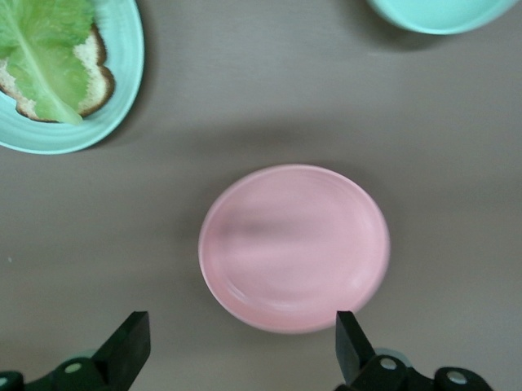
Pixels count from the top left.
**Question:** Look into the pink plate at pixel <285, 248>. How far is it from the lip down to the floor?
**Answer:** 2 cm

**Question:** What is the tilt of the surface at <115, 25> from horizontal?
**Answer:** 10 degrees

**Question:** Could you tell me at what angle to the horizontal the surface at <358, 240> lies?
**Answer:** 23 degrees

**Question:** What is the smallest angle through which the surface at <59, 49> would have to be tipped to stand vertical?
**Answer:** 44 degrees

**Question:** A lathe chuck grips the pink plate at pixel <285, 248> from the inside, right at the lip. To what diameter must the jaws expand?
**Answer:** 19 cm

